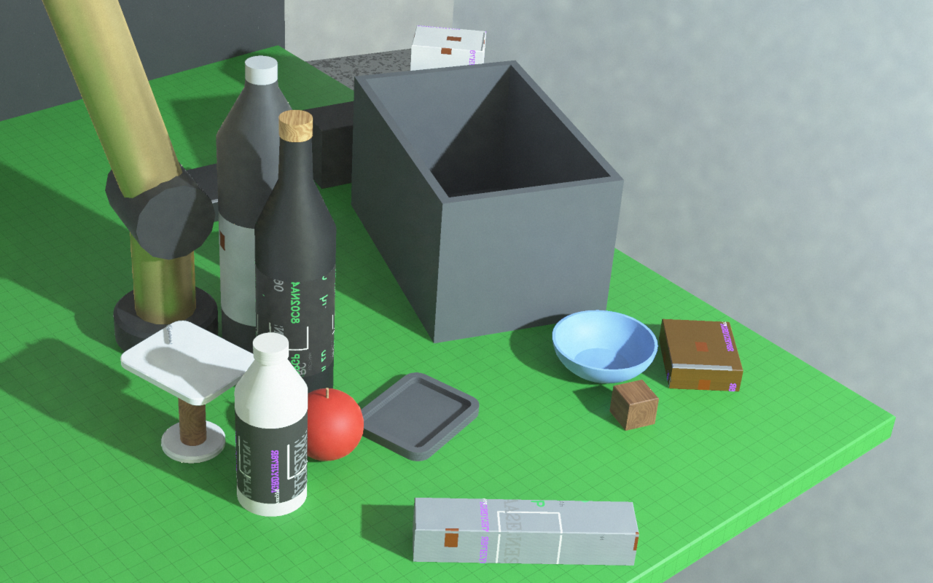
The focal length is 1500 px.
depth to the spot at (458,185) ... 1.84 meters
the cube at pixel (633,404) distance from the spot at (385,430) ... 0.24 meters
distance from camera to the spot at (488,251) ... 1.54 meters
